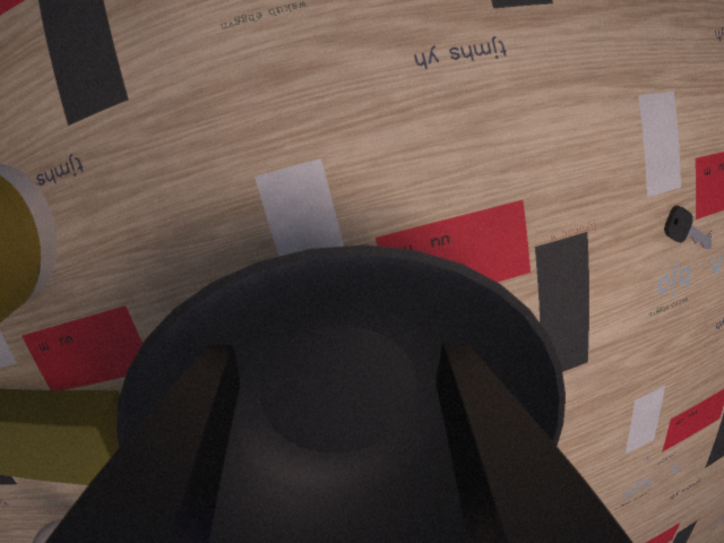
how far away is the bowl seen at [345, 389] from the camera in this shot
20.4 centimeters
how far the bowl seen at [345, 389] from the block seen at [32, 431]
15.7 centimeters
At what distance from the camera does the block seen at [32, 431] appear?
16.3 centimeters
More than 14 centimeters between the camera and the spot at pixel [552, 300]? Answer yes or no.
yes
